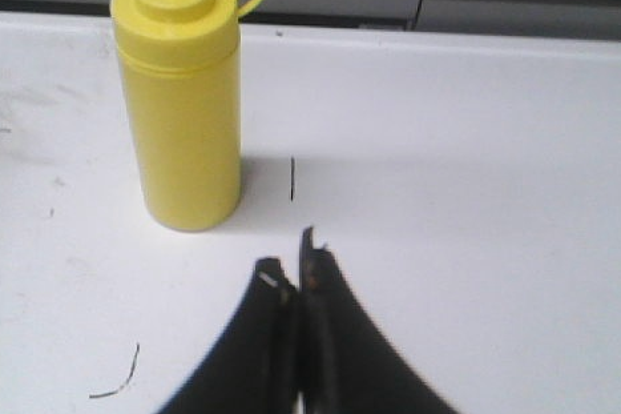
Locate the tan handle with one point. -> tan handle not found
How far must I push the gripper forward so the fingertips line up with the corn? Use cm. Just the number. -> not in this picture
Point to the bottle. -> column 180, row 108
